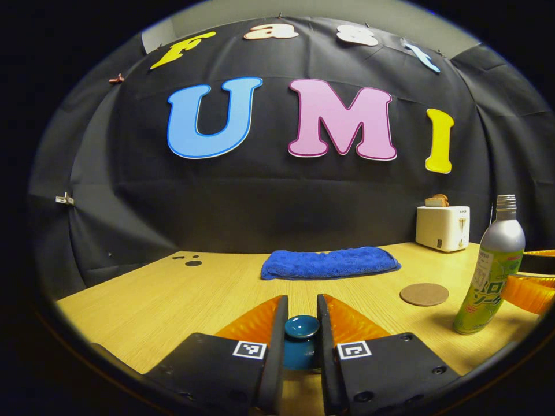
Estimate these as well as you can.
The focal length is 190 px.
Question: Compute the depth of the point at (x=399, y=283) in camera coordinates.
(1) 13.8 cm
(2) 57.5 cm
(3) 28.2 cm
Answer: (3) 28.2 cm

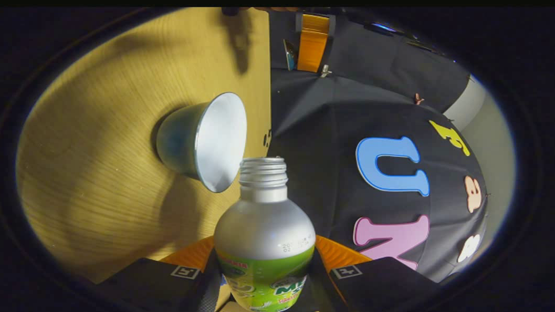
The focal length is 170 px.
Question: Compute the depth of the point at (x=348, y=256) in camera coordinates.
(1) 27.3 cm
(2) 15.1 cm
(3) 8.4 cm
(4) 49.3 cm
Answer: (3) 8.4 cm

